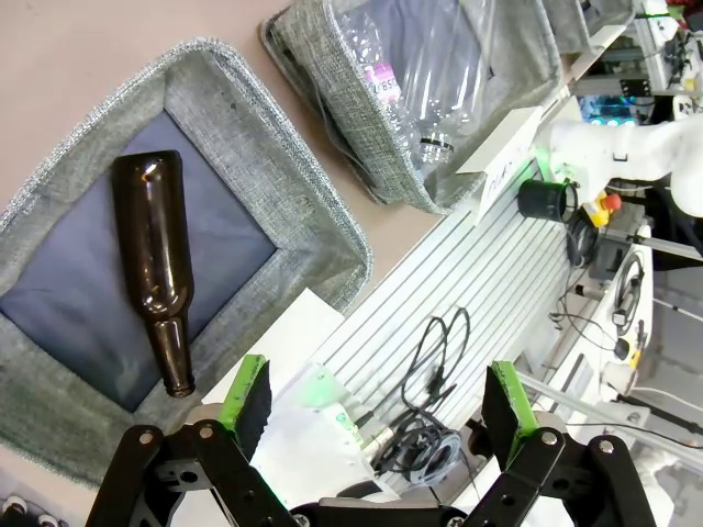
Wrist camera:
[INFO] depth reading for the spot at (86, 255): 272 mm
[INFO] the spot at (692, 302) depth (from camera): 1876 mm
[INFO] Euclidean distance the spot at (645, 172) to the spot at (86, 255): 855 mm
